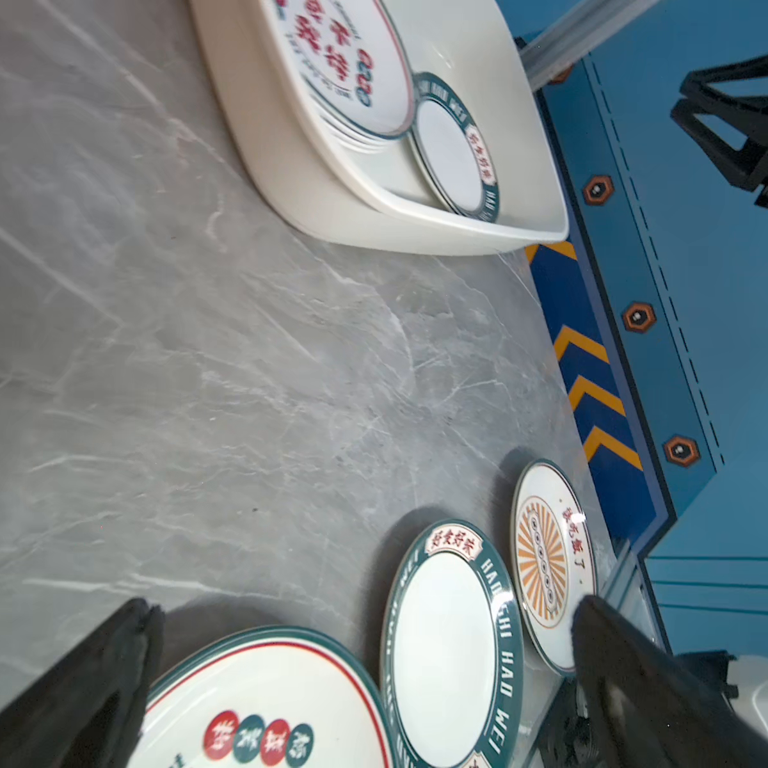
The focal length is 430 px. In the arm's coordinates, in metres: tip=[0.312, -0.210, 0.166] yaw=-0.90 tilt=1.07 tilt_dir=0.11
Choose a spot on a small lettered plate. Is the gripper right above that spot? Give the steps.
Small lettered plate: at (272, 699)
Going straight down, the gripper lands at: (122, 592)
Offset right in the picture ~ 0.079 m
Offset up in the picture ~ -0.051 m
Picture right, in the arm's axes = (cos(yaw), sin(yaw)) = (cos(-0.90), sin(-0.90)) = (0.622, -0.783)
Picture up, in the arm's axes = (-sin(yaw), cos(yaw)) = (0.783, 0.622)
Move = offset right * picture right + offset up * picture up = 0.079 * (0.622, -0.783) + (-0.051) * (0.783, 0.622) = (0.009, -0.094) m
New position = tip + move = (0.312, -0.210) + (0.009, -0.094) = (0.321, -0.304) m
Length of the move = sqrt(0.009**2 + (-0.094)**2) = 0.094 m
Lined up (within 0.02 m)? 0.094 >= 0.02, so no
